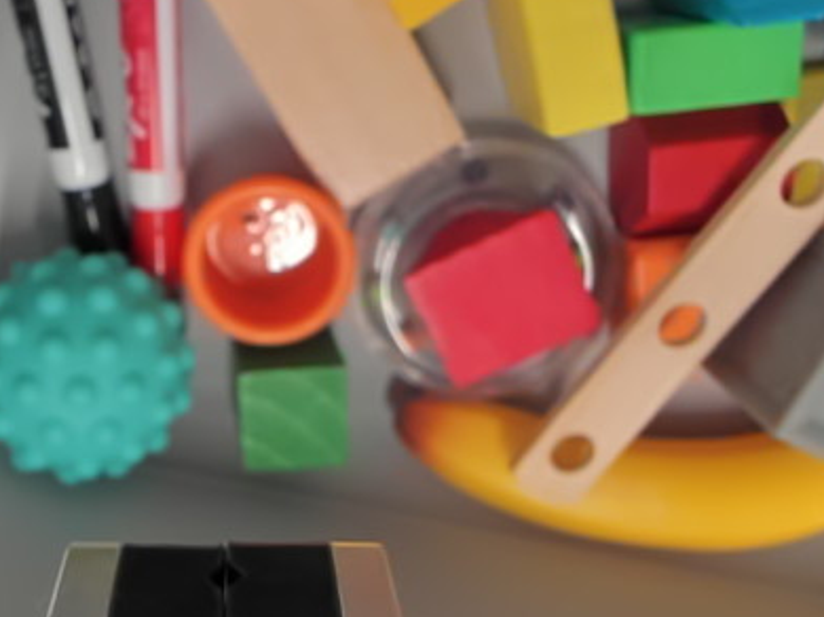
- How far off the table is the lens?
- 328 millimeters
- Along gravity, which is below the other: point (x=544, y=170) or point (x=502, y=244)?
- point (x=544, y=170)
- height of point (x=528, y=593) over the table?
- 39 millimeters
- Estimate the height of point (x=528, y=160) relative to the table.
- 0 millimeters
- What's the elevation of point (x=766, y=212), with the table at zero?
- 38 millimeters
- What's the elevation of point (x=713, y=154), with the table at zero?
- 26 millimeters
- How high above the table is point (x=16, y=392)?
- 65 millimeters
